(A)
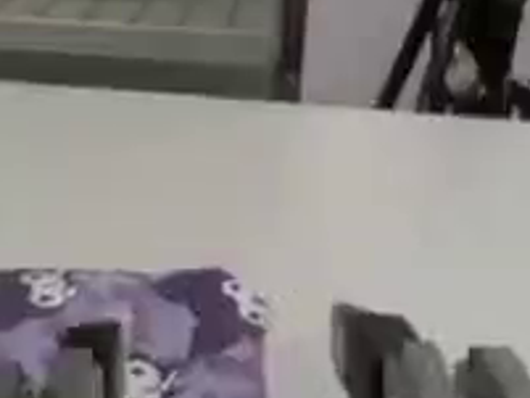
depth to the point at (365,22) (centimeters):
135
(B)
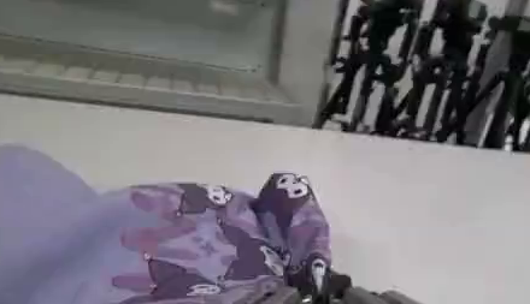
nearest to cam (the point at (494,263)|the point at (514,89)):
point at (494,263)
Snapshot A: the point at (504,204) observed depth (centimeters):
51
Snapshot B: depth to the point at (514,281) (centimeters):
28
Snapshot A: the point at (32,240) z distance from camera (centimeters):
43
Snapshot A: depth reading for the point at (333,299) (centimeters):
40
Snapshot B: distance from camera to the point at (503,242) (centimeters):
34
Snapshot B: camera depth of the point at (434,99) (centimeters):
123
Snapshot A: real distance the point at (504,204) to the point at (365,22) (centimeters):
89
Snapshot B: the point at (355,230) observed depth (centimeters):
32
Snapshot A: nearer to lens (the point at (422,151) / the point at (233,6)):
point at (422,151)
